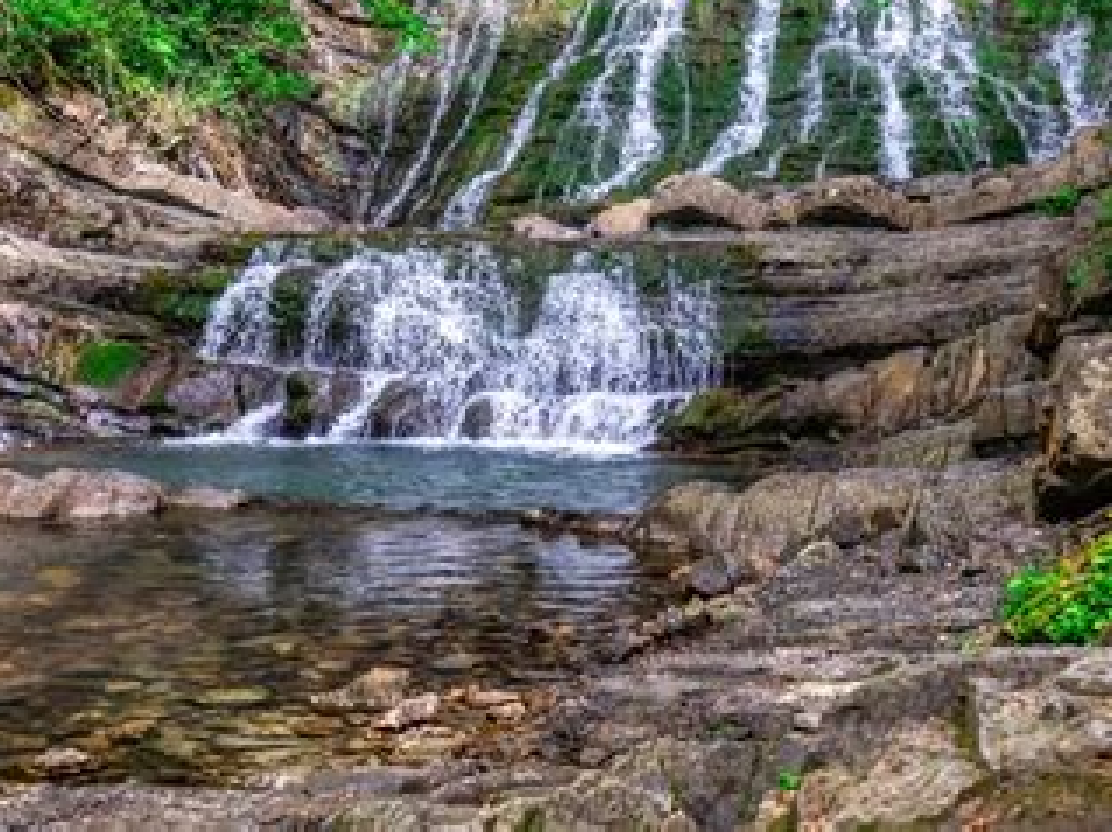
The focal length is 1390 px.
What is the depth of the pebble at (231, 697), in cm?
645.3
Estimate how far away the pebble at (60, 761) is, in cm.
551.2
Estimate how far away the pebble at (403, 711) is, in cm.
603.1
